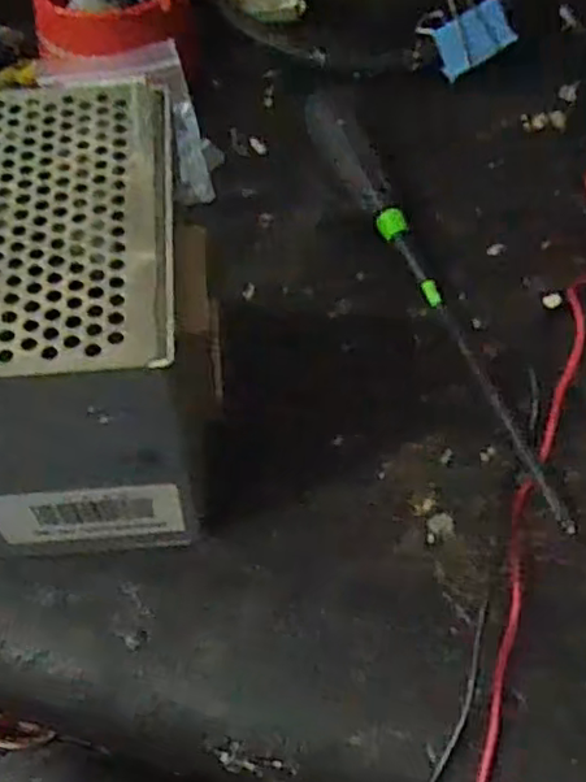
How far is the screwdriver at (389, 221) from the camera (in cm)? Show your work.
Edge pixels: (323, 89), (566, 532)
Physical size parallel to the image plane ≈ 21.0 cm
Apparent size = √((566 - 323)² + (532 - 89)²) = 505 px
Focal length ≈ 790 px
Distance = focal length · physical size / apparent size = 790 · 21.0 / 505 = 32.9 cm
